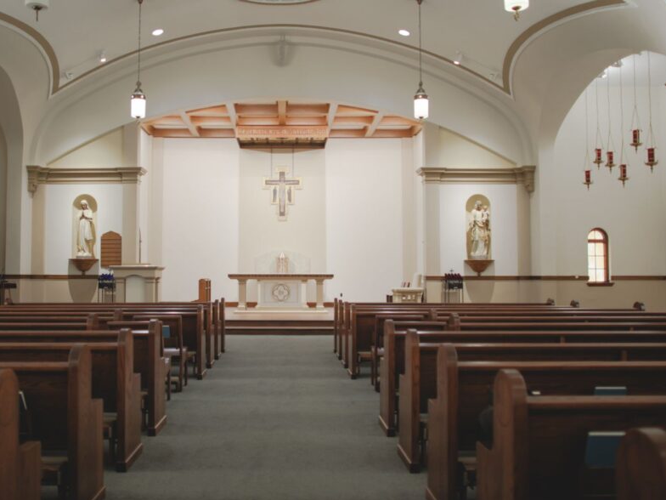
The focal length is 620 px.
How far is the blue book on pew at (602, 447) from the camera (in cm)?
193.8
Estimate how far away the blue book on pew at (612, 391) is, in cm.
260.2
